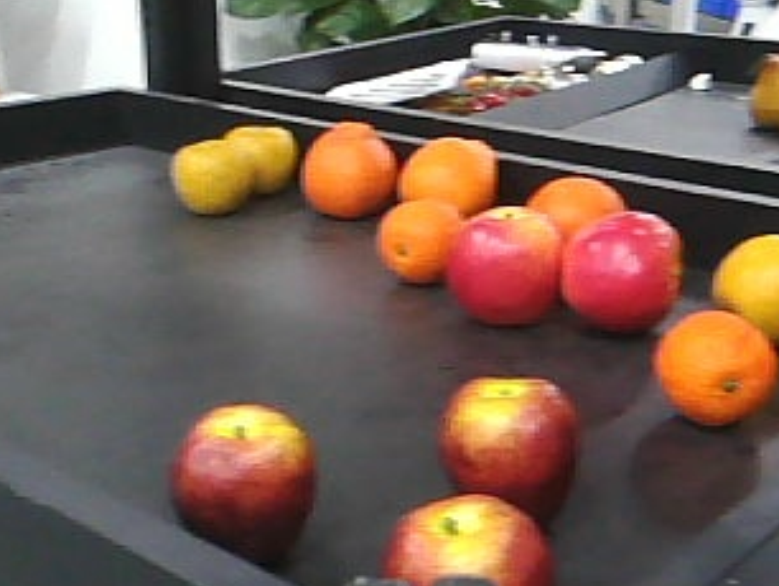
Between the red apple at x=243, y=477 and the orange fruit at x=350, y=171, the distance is 68.9cm.
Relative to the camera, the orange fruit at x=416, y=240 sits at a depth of 107.7cm.
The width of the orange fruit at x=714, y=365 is 7.1cm.
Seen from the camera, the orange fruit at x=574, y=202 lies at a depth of 106.6cm.
